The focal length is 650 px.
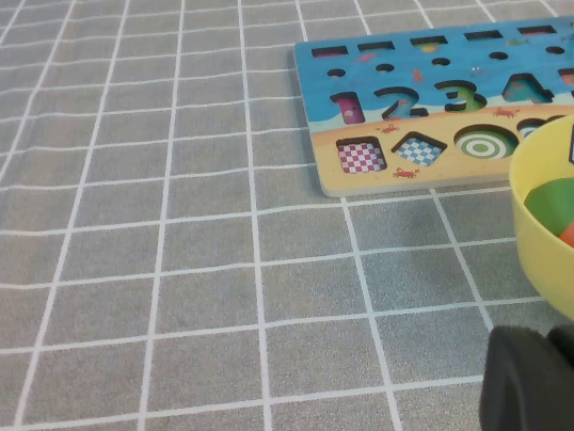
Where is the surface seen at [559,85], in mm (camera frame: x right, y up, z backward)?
(175, 83, -420)

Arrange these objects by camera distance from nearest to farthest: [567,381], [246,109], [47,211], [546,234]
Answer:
1. [567,381]
2. [546,234]
3. [47,211]
4. [246,109]

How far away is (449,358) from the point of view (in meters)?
0.26

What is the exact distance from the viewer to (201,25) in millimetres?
545

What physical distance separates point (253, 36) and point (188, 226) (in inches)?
9.15

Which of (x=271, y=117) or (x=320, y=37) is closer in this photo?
(x=271, y=117)

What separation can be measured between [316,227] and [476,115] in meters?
0.14

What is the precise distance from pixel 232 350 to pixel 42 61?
338mm

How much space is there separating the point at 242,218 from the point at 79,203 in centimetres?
9.5

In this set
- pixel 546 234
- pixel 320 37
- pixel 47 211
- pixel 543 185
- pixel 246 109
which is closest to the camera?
pixel 546 234

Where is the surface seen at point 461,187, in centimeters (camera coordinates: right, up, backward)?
(9.5, 1.5, -35.2)

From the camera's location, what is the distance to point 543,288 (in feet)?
0.89

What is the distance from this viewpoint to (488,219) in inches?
13.01

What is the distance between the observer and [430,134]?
0.39m

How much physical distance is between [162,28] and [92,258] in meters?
0.28

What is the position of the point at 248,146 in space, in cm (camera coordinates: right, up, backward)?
(-2.4, 4.2, -39.9)

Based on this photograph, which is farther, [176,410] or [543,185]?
[543,185]

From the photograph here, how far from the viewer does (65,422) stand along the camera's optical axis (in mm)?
254

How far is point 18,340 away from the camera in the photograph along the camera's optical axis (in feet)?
0.95

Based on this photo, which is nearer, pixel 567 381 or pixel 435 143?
pixel 567 381

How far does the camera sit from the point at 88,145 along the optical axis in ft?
1.35

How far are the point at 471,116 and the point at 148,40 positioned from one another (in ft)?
0.89

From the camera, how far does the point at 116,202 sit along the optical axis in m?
0.36
